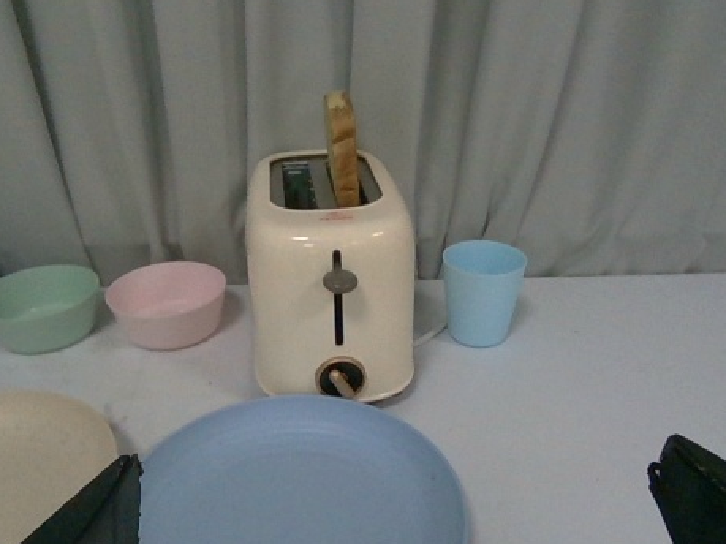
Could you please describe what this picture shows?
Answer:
A cream toaster with a slice of bread sticking out stands on a white table in front of a grey curtain, surrounded by plates, bowls and a cup in pastel colours.
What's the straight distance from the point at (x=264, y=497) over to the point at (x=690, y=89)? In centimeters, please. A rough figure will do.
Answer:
54 centimetres
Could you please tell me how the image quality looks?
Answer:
Slightly soft and grainy.
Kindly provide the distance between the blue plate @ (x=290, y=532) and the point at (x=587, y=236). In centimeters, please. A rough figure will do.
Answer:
47 centimetres
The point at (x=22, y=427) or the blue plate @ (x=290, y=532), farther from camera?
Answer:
the point at (x=22, y=427)
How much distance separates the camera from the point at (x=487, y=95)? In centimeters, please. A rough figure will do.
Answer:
61 centimetres
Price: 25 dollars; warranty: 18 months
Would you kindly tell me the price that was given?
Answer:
25 dollars.
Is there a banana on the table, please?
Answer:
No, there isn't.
